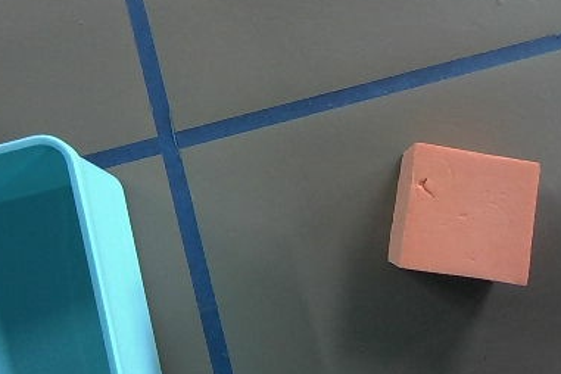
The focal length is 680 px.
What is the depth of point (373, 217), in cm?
38.6
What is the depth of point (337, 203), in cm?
38.6
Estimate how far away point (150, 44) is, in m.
0.392
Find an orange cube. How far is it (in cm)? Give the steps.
Position in the image: (466, 203)
Endpoints: (456, 274), (474, 151)
Size in the image = √((474 − 456)² + (274 − 151)²) = 124 px
True size ≈ 5.9 cm
Distance from the camera = focal length × true size / size in the image = 680 × 5.9 / 124 = 32.4 cm
